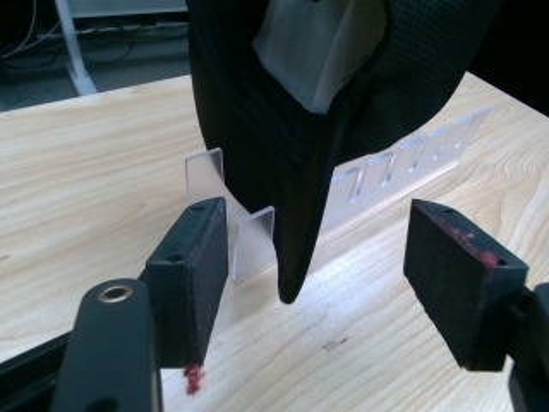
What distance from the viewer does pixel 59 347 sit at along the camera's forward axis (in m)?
0.063

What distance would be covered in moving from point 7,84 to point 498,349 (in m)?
1.862

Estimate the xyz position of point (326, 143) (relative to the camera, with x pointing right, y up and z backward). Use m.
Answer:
(0.019, 0.022, -0.131)

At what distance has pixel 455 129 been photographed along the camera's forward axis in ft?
1.117

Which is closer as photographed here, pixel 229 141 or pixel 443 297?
pixel 443 297

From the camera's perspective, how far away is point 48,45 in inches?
67.17

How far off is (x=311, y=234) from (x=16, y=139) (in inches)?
12.60

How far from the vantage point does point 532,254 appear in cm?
32.4

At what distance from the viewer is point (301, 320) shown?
25.5cm

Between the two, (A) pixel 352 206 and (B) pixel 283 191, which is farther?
(A) pixel 352 206

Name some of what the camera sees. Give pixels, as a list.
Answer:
- clear rack (398, 172)

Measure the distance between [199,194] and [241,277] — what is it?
0.224 feet

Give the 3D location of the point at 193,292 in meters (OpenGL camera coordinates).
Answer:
(-0.016, -0.017, -0.073)

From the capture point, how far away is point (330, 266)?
0.288m

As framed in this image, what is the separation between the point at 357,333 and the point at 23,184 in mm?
286

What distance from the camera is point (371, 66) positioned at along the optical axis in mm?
103

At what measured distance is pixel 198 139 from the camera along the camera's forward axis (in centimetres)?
37.3

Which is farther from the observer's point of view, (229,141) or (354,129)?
(229,141)
